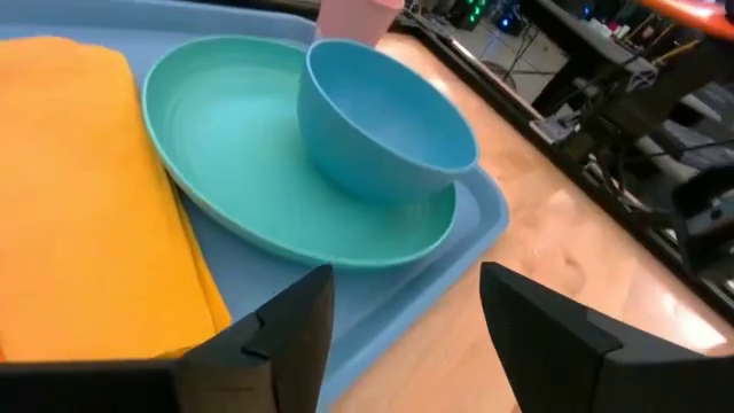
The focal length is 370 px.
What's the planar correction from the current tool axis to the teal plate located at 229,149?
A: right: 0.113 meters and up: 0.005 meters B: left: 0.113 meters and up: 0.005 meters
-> B: left: 0.113 meters and up: 0.005 meters
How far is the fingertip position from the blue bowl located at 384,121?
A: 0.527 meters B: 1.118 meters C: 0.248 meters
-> C: 0.248 meters
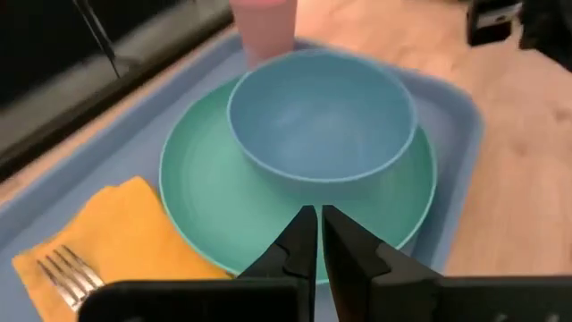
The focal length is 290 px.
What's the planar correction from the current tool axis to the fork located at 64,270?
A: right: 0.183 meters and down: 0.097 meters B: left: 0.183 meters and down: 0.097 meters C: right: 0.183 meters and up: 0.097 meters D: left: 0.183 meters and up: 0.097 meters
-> B: left: 0.183 meters and down: 0.097 meters
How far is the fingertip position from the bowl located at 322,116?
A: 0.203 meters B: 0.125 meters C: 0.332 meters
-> A: 0.203 meters
